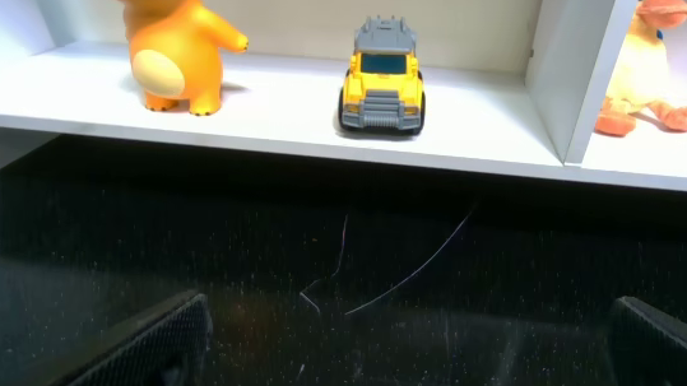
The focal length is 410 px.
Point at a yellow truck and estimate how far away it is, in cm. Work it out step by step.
Position in the image: (384, 79)
Opposite edges: (346, 71), (422, 78)
Apparent span = sqrt((422 - 346)**2 + (78 - 71)**2) = 76 px
Physical span ~ 5.5 cm
Distance = focal length * physical span / apparent span = 410 * 5.5 / 76 = 29.7 cm
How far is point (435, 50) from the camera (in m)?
0.443
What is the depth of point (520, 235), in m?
0.369
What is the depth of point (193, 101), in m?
0.325
